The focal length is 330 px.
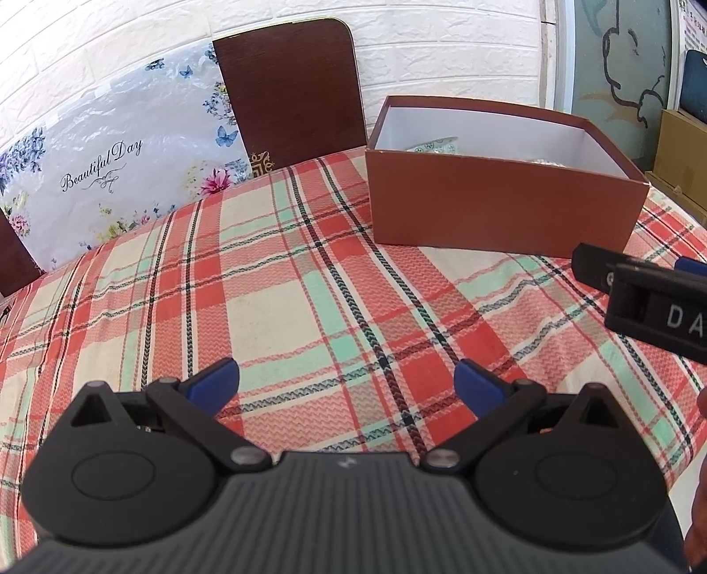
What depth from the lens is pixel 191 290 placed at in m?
0.324

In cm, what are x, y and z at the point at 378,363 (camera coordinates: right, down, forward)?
(2.4, 5.7, 23.6)

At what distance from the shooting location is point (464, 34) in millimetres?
462

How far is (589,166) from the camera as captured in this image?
0.319m

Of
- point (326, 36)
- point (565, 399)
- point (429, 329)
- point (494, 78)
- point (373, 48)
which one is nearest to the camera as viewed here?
point (565, 399)

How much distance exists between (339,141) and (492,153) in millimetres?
250

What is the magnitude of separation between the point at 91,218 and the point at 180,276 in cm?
28.3

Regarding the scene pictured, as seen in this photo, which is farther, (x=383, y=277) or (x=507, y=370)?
(x=383, y=277)

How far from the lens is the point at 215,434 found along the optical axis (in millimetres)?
66

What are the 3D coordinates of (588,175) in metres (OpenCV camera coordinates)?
(0.205, -0.091, 0.211)

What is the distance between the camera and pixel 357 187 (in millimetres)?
415

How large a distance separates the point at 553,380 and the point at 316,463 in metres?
0.205

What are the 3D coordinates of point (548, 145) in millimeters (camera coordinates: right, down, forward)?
(271, -186, 352)

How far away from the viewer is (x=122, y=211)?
0.452 meters

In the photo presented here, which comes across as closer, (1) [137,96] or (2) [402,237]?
(2) [402,237]

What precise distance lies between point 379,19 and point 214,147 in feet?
1.134

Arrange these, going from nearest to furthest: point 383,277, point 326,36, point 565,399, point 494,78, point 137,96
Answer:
1. point 565,399
2. point 383,277
3. point 137,96
4. point 326,36
5. point 494,78

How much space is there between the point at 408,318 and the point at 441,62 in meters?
0.512

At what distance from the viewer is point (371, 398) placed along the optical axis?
0.217 meters

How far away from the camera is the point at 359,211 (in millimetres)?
379

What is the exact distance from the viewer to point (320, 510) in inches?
1.81

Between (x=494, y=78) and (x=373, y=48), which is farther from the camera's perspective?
(x=494, y=78)

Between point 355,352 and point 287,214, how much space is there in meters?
0.218
